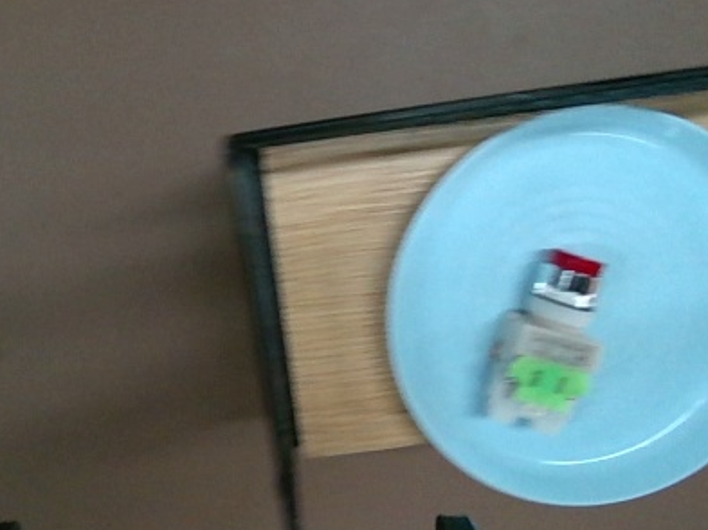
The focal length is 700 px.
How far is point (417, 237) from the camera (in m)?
0.320
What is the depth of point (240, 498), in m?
0.522
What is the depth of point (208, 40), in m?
0.467
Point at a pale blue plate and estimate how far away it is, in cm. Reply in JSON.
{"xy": [635, 190], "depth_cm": 31.9}
